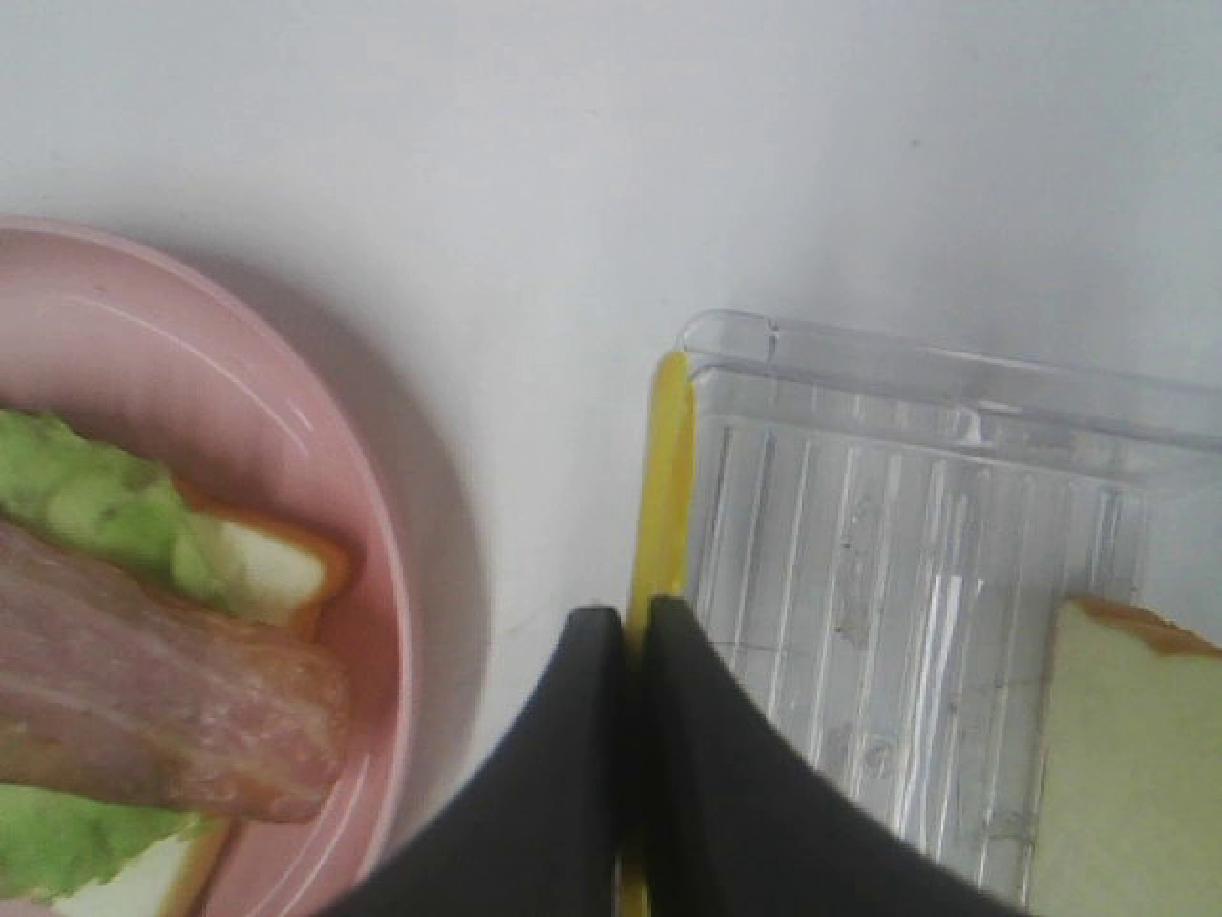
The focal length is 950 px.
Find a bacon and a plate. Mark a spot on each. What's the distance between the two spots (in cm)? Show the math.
Bacon: pixel (142, 698), depth ≈ 21.6 cm
Plate: pixel (121, 342), depth ≈ 25.0 cm
Gap in the image plane ≈ 8.5 cm
Depth gap = 25.0 - 21.6 = 3.4 cm
Distance = sqrt(gap in the image plane^2 + depth gap^2) = sqrt(8.5^2 + 3.4^2) = 9.2 cm
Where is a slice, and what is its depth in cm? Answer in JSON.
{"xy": [1131, 807], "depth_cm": 20.3}
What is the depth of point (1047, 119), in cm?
25.3
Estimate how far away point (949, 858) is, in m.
0.243
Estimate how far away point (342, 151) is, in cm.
25.8
